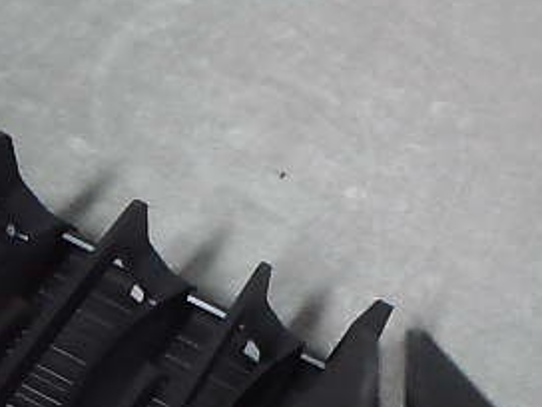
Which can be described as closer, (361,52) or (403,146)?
(403,146)

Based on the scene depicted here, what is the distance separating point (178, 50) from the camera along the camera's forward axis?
1.713ft

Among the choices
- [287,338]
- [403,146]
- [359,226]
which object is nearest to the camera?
[287,338]

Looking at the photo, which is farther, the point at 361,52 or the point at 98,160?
the point at 361,52

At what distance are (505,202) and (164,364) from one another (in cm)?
20.6

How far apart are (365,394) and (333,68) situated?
44.0cm

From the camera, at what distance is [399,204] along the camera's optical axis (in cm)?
48.2

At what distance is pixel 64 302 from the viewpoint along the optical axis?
344 millimetres

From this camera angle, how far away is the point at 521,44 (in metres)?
0.56

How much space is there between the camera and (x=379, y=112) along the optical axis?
0.52 meters

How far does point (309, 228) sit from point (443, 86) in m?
0.14

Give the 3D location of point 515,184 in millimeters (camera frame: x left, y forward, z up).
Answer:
(-138, 498, 10)

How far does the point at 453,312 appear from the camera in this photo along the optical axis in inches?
17.65

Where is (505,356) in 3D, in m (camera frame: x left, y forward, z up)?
(-0.115, 0.438, -0.076)

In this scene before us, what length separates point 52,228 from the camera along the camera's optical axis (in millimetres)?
416

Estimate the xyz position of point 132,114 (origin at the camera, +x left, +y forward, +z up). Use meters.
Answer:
(0.073, 0.492, 0.048)

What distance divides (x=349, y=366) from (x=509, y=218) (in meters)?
0.39

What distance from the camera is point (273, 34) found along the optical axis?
0.54m

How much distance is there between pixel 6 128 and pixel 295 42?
169 millimetres

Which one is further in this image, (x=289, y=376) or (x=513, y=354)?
(x=513, y=354)

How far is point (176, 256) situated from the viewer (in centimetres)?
44.8

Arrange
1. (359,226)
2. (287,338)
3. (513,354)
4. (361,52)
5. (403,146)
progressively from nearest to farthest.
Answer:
(287,338)
(513,354)
(359,226)
(403,146)
(361,52)

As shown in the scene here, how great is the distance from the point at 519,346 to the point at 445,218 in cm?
7.9
